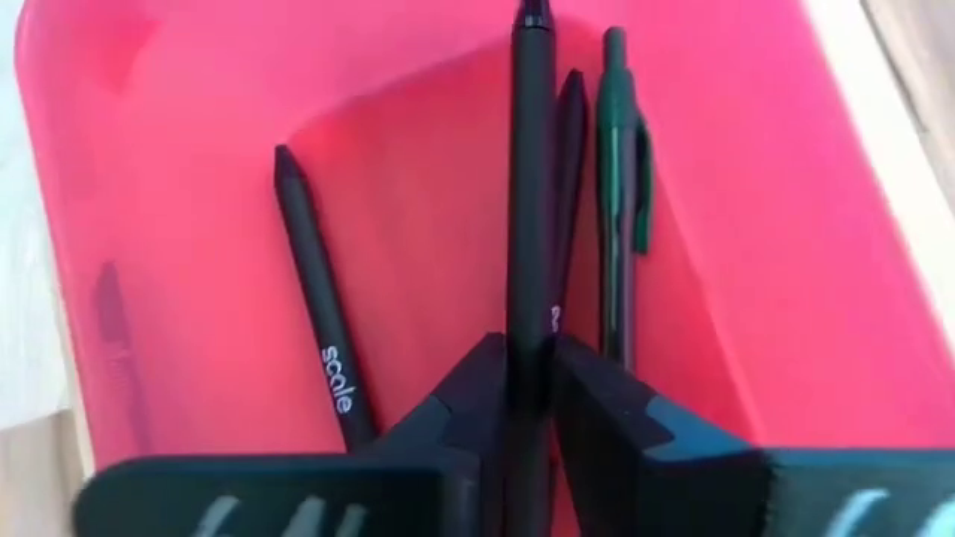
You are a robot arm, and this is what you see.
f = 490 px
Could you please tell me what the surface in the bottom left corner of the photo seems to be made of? It seems to be made of light-coloured wood.
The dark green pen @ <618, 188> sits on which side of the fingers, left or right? Right, no doubt.
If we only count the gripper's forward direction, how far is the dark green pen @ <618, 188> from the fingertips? Still 26 millimeters.
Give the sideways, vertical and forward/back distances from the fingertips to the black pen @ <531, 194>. To get to the black pen @ <531, 194>: 1 millimeter to the left, 34 millimeters up and 7 millimeters forward.
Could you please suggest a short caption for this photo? Gripper above pens in a pinkish-red tray
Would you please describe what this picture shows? A dark gripper is holding a black pen over a pinkish-red tray, in which there are two more dark pens and a dark green one.
